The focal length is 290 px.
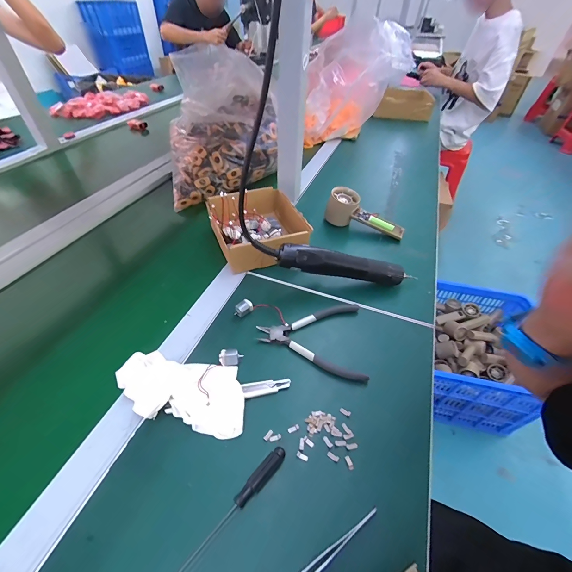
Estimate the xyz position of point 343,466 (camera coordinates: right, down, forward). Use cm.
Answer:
(5.8, 18.3, 29.2)

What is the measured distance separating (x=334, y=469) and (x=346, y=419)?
0.052 meters

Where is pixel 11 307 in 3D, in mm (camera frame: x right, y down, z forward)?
(-720, 58, 753)

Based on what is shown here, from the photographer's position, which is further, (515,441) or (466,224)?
(466,224)

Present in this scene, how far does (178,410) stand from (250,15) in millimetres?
1939

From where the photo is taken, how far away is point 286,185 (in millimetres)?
616

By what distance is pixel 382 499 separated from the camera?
0.272 meters

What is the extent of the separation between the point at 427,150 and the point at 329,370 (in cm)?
78.1

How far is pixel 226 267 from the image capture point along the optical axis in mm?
487

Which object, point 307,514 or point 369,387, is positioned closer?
point 307,514

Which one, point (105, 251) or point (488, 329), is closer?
point (105, 251)

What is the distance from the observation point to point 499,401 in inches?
32.69

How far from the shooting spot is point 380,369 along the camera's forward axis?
1.229 ft

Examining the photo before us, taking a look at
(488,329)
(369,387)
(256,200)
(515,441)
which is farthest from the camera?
(488,329)

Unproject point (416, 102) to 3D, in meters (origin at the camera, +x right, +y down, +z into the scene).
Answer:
(0.478, -0.671, 1.054)

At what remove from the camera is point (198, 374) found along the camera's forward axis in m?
0.337

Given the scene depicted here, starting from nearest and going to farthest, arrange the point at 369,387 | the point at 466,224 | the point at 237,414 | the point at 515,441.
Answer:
1. the point at 237,414
2. the point at 369,387
3. the point at 515,441
4. the point at 466,224

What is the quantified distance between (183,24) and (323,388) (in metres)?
2.179

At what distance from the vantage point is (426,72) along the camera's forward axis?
139.3 cm

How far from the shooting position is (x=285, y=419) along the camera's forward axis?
32.1cm

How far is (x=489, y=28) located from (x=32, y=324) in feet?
6.666

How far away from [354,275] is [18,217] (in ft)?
4.926

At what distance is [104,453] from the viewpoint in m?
0.293
